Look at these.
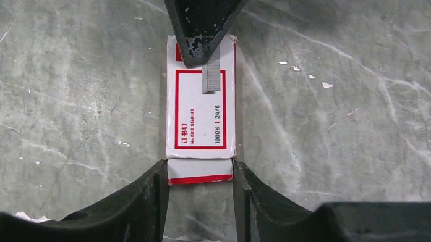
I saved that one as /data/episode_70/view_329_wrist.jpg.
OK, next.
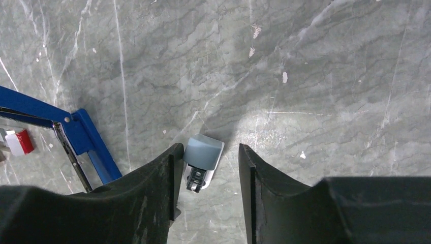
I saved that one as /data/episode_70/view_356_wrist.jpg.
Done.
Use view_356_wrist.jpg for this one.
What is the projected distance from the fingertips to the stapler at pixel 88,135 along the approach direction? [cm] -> 7.2 cm
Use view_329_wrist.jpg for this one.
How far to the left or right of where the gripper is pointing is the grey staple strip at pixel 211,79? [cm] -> 0.5 cm to the right
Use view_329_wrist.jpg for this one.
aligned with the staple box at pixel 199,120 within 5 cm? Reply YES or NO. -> YES
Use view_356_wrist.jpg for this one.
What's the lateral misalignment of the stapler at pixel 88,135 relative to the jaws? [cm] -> 15.0 cm to the left
